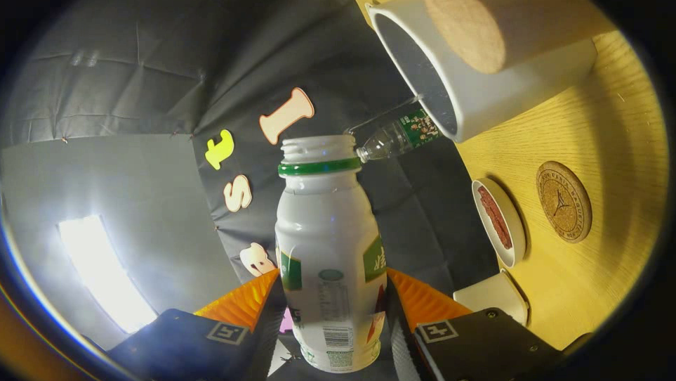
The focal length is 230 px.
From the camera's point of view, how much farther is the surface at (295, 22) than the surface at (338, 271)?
603 millimetres
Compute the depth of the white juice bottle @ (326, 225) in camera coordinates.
91 millimetres
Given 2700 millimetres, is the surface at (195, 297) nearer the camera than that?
yes
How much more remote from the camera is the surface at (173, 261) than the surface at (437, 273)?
490 millimetres
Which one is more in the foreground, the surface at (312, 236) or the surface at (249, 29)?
the surface at (312, 236)
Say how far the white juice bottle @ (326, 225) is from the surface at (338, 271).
24 millimetres
